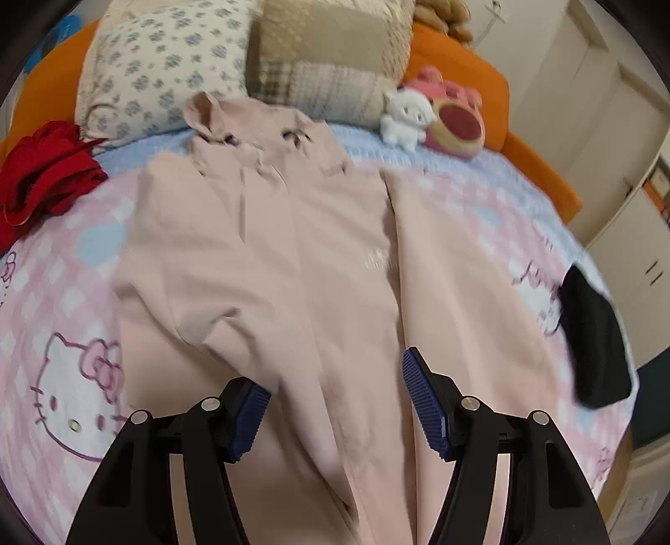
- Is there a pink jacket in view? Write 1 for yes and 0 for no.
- 1
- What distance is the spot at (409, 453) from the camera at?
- Approx. 159 mm
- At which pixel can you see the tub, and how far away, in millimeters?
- Not in frame
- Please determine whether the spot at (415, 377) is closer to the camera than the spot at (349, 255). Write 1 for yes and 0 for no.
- 1
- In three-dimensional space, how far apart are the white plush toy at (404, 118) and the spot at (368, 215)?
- Approx. 420 mm
